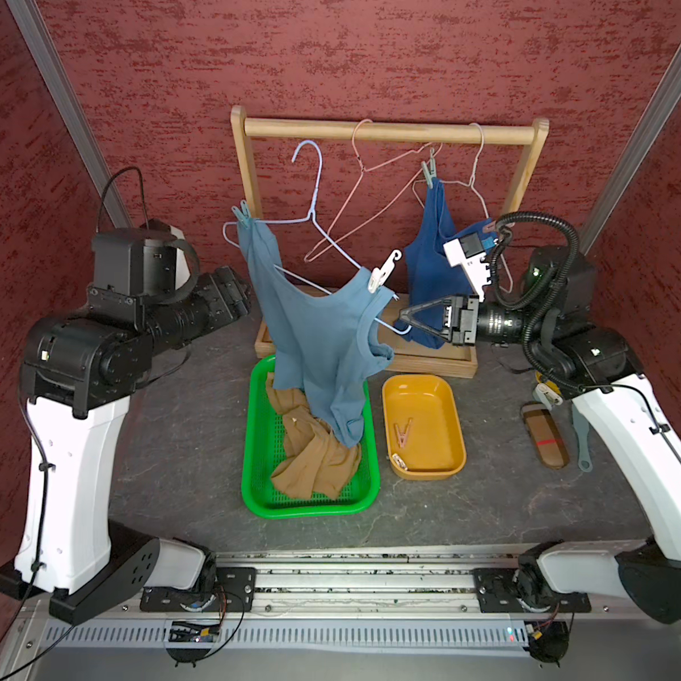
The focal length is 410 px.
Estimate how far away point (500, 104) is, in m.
0.839
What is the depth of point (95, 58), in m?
0.786
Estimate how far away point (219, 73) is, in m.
0.795
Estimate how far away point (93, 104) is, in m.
0.848
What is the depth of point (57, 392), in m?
0.333
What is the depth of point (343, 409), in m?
0.886
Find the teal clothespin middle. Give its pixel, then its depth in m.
(431, 176), 0.866 m
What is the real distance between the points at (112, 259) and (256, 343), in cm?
71.2
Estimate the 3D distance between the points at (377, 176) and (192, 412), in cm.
71.4
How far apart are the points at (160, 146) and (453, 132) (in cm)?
63.1
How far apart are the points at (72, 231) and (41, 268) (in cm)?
13.3
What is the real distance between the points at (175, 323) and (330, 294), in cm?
28.0
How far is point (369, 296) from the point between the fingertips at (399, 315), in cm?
5.6
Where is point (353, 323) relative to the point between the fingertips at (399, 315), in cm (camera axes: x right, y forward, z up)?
-6.2, 6.1, -0.9
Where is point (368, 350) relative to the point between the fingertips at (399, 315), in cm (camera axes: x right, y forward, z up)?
-3.6, 10.4, -5.3
